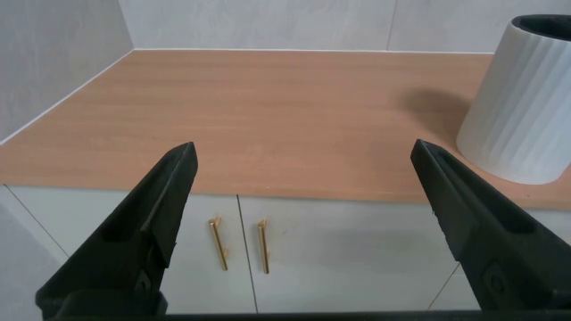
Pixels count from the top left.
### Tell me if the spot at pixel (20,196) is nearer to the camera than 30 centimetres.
no

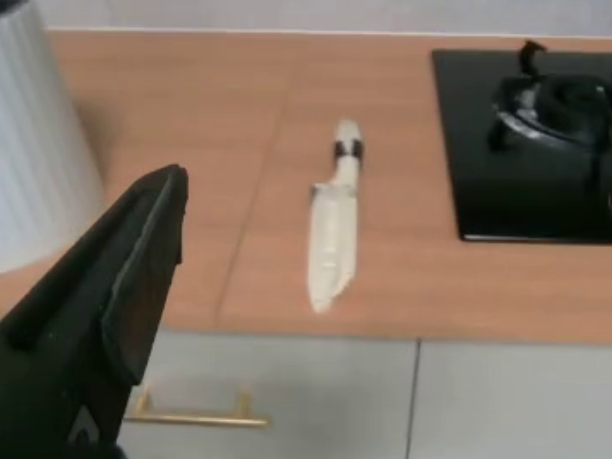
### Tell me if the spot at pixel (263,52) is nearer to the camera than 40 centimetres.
no

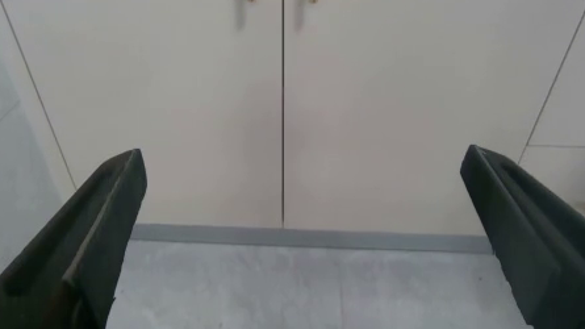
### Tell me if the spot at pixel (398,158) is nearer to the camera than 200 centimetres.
yes

